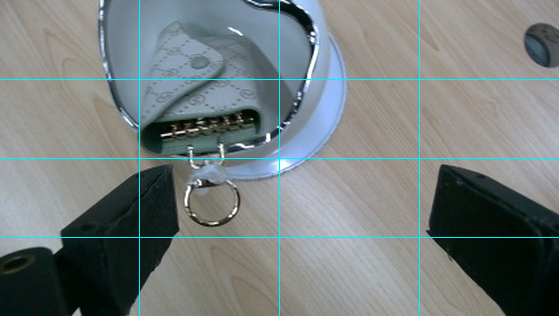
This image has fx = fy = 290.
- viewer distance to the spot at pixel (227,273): 22 cm.
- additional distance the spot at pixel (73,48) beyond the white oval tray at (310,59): 9 cm.
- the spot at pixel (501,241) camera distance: 7 cm.
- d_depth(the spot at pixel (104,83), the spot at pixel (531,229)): 18 cm.
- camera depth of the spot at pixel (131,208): 7 cm.
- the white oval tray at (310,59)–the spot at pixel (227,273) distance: 17 cm.
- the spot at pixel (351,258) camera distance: 24 cm.
